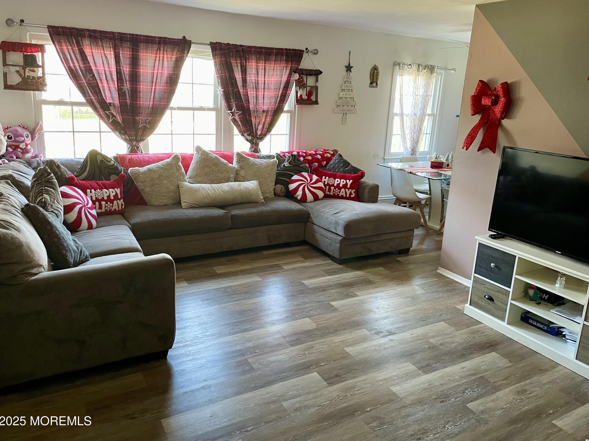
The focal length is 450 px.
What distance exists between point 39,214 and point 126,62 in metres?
2.50

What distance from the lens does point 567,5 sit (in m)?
2.89

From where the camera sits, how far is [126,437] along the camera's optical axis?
1.98 metres

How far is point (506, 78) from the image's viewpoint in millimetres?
3320

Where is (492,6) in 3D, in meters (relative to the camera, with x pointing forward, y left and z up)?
(3.36, -1.48, 1.60)

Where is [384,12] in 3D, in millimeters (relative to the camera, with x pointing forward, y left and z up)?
(4450, -894, 2063)

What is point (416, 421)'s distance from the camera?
7.13ft

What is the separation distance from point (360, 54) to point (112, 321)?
15.6 ft

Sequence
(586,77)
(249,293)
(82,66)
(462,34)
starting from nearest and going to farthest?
(586,77), (249,293), (82,66), (462,34)

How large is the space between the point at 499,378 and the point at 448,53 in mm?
5373

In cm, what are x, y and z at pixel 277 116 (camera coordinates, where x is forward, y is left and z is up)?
(533, 20, 124)

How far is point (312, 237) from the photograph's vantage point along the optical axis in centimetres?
453

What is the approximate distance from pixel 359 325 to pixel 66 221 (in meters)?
2.26

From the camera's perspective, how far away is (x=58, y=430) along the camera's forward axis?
6.60 feet

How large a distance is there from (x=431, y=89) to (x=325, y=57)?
6.17 feet

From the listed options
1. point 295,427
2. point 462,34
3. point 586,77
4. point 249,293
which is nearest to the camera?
point 295,427

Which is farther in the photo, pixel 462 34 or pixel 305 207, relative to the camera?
pixel 462 34

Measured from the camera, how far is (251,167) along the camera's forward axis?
4681 mm

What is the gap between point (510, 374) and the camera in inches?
103

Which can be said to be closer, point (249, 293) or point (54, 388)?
point (54, 388)

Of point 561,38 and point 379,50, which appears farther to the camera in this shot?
point 379,50

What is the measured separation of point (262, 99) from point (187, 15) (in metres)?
1.16

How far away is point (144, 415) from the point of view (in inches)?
83.4
